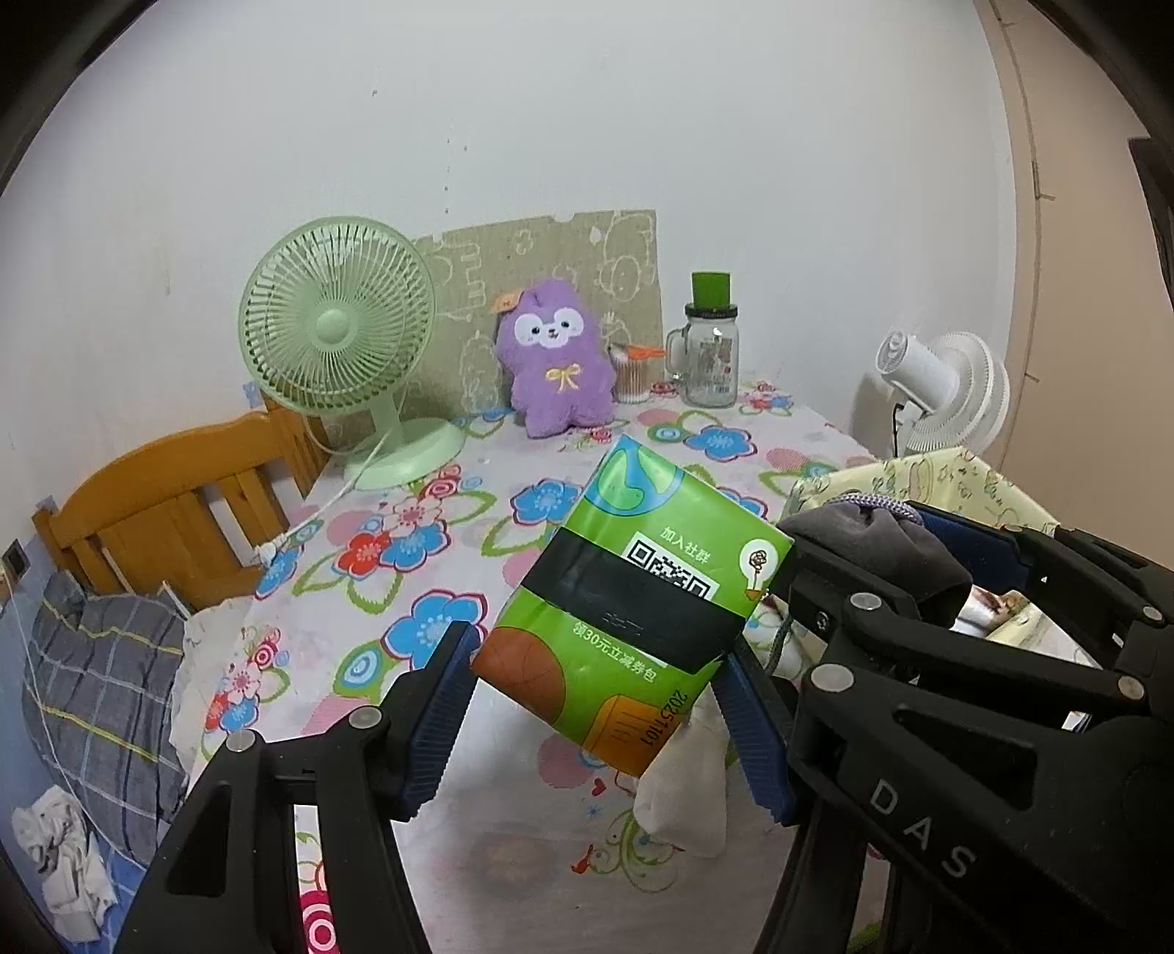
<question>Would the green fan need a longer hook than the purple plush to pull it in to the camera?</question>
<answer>No</answer>
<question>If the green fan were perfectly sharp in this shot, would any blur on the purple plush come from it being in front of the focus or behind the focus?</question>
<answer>Behind the focus</answer>
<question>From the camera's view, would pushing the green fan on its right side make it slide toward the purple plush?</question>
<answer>No</answer>
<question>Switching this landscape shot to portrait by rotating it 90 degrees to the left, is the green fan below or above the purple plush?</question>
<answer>Below</answer>
